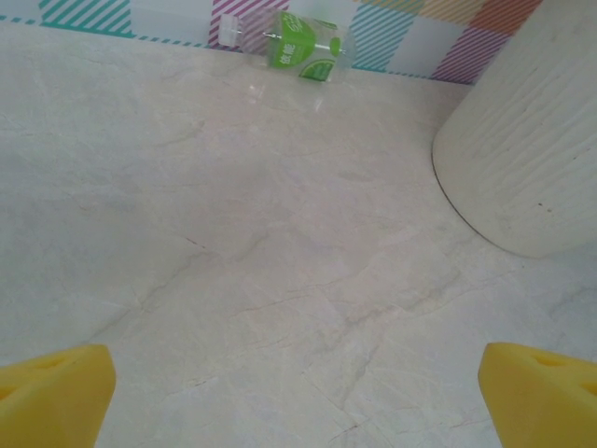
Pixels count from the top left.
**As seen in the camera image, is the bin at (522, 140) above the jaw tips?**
Yes.

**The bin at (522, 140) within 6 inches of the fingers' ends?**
No

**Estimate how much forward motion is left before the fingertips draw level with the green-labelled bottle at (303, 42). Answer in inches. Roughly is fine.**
16 inches.

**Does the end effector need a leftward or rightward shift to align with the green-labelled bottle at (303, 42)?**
It's right for the green-labelled bottle at (303, 42).

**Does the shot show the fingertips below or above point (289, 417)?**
The fingertips appear above point (289, 417) in the shot.

